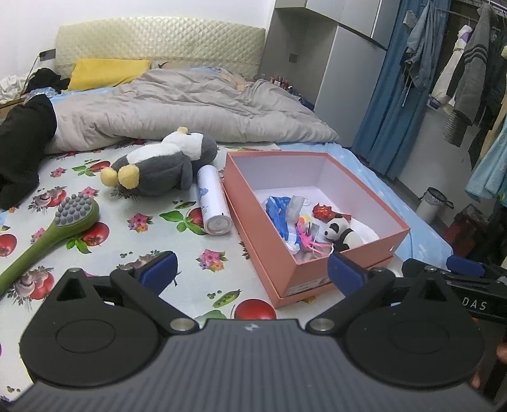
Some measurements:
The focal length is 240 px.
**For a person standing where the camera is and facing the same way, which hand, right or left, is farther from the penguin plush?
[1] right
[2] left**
[1] right

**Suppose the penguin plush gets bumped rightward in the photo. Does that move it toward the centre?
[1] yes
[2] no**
[1] yes

